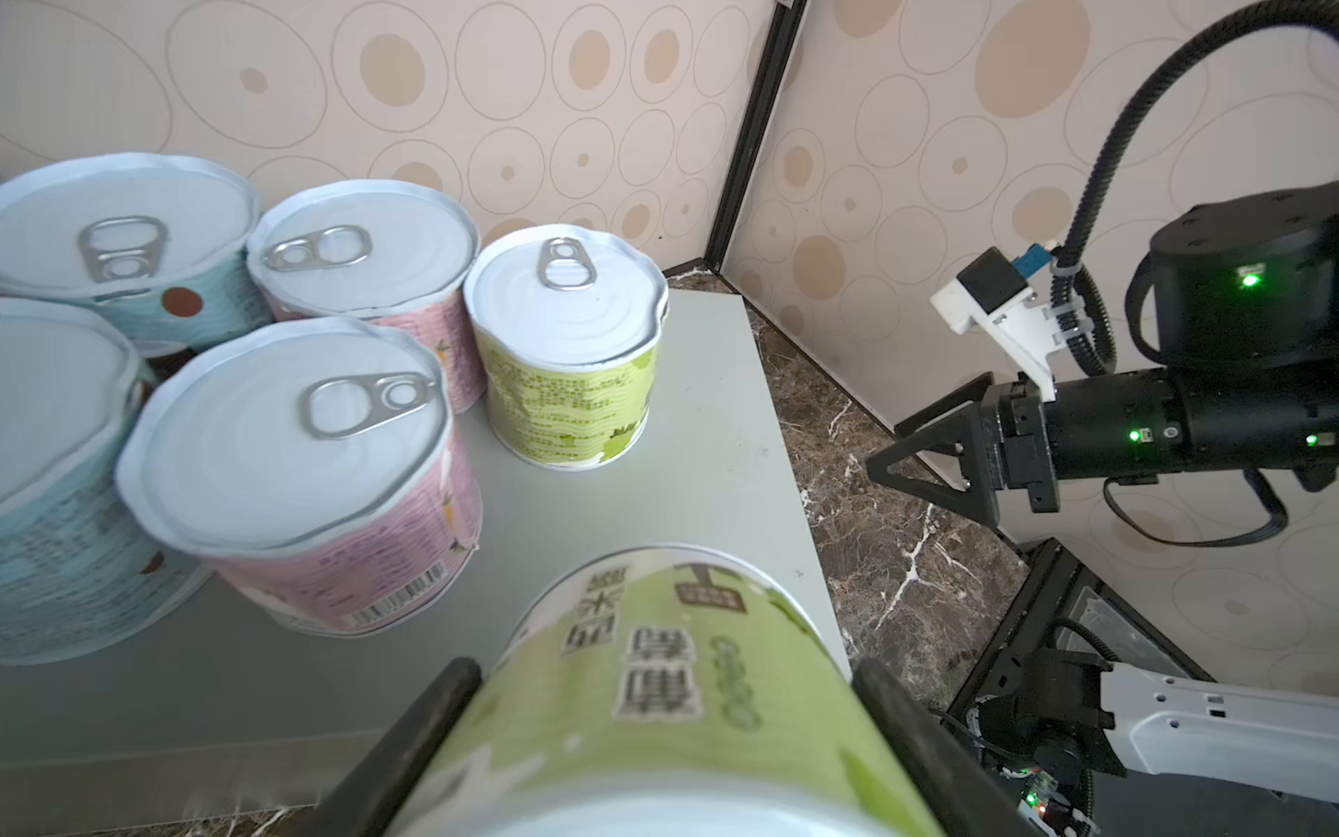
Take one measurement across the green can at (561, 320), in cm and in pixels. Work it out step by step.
True size ≈ 9.5 cm
Edge pixels: (534, 463), (579, 227)
Apparent size = √((579 − 534)² + (463 − 227)²) = 240 px
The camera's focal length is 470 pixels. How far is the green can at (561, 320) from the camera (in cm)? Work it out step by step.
Distance from the camera = focal length × true size ÷ apparent size = 470 × 9.5 ÷ 240 = 18.6 cm
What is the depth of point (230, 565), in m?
0.110
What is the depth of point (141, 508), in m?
0.106
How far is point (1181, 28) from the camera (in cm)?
43.9
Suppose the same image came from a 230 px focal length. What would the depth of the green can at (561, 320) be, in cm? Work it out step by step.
Distance from the camera = focal length × true size ÷ apparent size = 230 × 9.5 ÷ 240 = 9.1 cm
